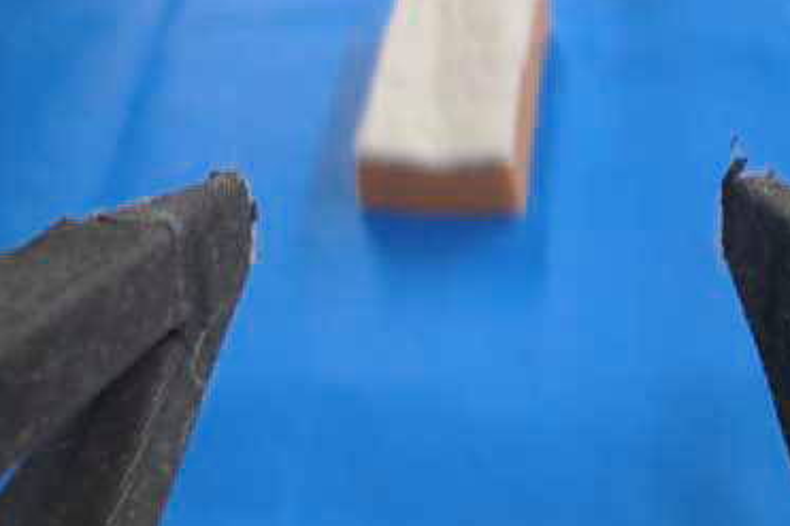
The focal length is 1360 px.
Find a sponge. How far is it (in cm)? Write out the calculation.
Pixel: (446, 128)
Edge pixels: (375, 76), (537, 96)
Size in pixels = √((537 − 375)² + (96 − 76)²) = 163 px
Real size ≈ 5.9 cm
Distance from the camera = focal length × real size / size in pixels = 1360 × 5.9 / 163 = 49.2 cm
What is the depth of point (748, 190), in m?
0.153
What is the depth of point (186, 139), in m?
0.507
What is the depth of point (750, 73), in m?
0.510
